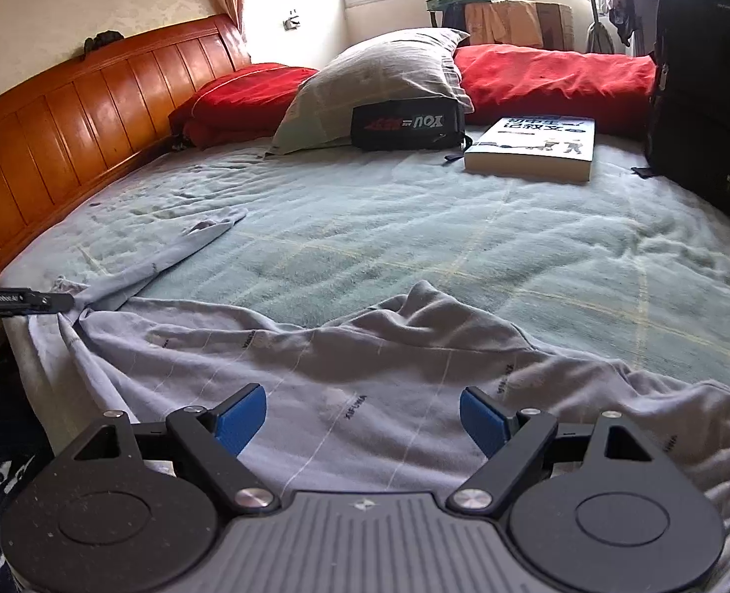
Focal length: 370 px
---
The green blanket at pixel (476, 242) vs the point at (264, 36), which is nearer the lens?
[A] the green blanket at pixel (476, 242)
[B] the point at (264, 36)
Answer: [A]
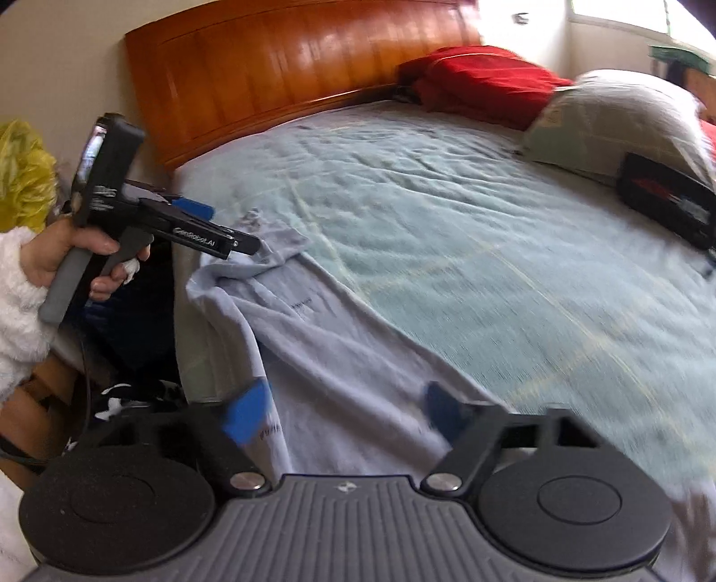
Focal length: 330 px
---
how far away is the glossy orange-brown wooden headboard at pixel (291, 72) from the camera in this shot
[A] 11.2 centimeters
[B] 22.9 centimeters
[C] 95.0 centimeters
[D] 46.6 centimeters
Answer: [C]
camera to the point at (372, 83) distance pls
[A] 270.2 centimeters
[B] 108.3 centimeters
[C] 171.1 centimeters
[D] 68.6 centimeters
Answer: [B]
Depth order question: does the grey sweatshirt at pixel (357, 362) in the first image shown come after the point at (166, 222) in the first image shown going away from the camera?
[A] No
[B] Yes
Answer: [A]
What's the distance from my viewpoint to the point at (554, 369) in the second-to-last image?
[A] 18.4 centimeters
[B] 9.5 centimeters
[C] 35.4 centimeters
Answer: [A]
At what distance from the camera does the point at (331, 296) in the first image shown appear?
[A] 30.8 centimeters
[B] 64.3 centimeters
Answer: [A]
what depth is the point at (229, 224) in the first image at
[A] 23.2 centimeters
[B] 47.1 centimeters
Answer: [B]
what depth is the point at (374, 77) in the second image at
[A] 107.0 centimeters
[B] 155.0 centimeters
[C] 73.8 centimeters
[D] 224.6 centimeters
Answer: [A]
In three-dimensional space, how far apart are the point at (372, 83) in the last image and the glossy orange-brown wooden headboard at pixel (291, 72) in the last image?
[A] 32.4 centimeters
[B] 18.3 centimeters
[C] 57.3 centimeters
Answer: [A]
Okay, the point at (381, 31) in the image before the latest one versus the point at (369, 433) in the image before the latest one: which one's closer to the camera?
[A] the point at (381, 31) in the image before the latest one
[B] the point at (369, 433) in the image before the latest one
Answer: [B]
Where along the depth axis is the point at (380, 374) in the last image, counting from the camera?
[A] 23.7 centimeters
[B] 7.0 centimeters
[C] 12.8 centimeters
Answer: [A]
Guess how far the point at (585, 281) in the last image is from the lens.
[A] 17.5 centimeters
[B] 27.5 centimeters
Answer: [B]
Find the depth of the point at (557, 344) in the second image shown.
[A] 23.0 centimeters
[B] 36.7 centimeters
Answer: [A]
